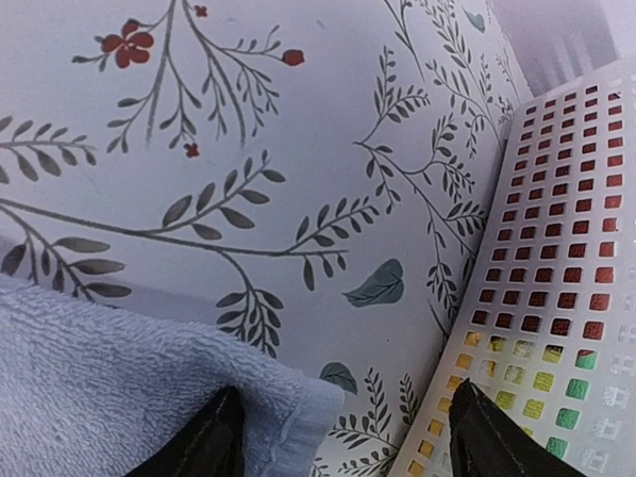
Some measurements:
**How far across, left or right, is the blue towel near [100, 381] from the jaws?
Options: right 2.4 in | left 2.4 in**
left 2.4 in

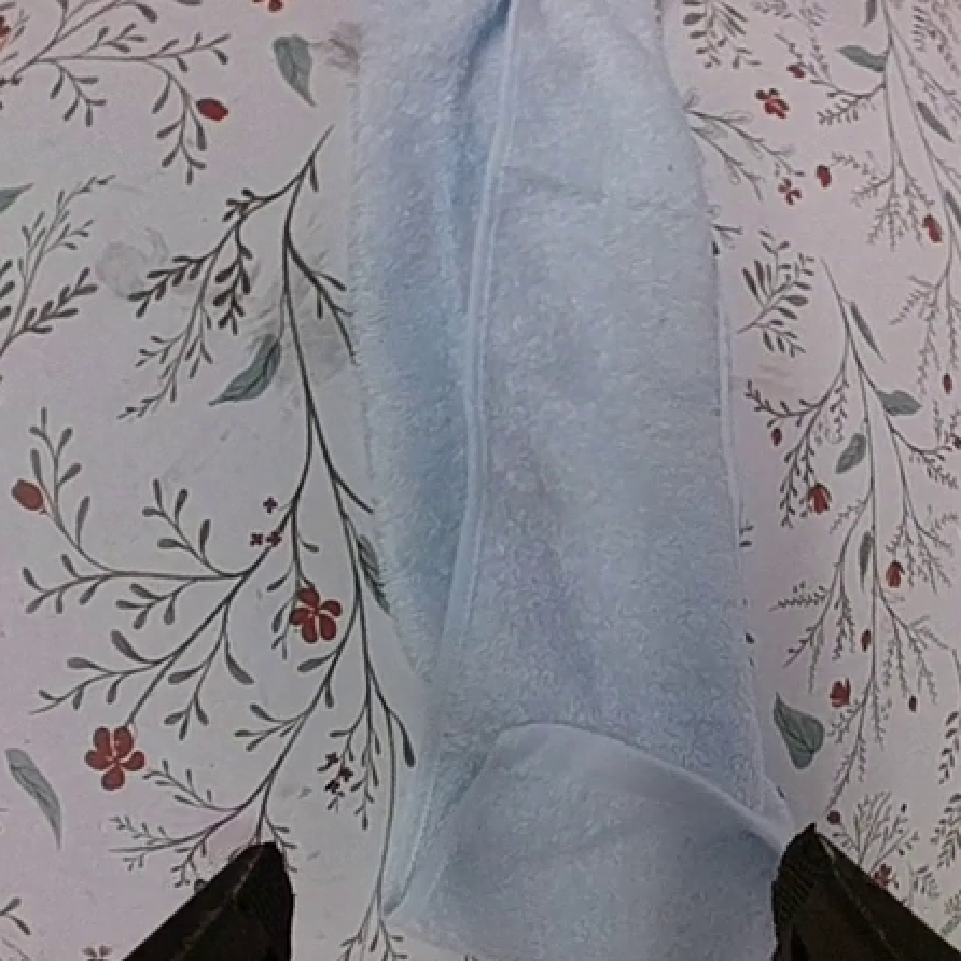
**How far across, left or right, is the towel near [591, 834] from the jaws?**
Right 0.7 in

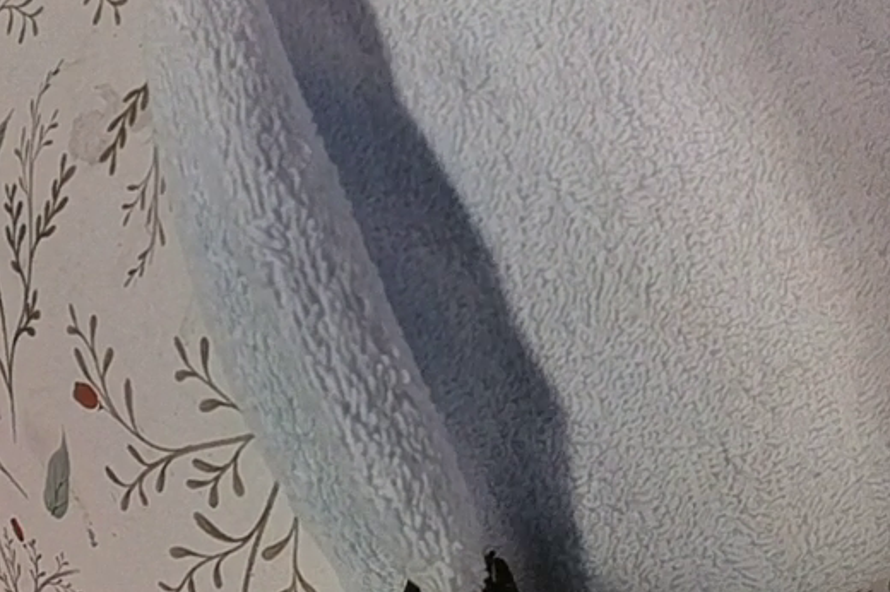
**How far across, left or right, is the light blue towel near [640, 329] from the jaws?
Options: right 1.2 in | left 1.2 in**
right 1.2 in

